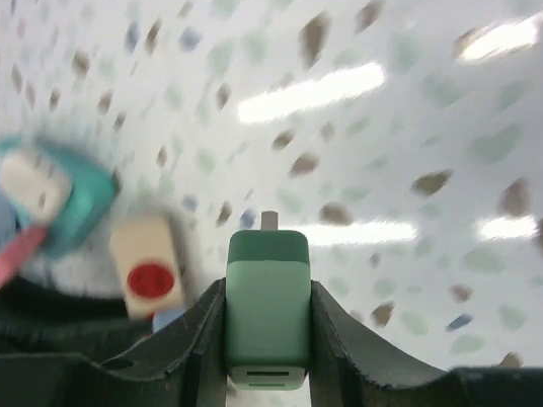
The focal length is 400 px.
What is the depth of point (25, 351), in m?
0.296
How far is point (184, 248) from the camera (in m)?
0.343
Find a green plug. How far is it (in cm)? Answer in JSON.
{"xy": [267, 271], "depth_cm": 12.2}
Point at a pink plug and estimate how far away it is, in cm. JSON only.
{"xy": [28, 239], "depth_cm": 38.8}
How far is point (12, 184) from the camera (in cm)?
34.2
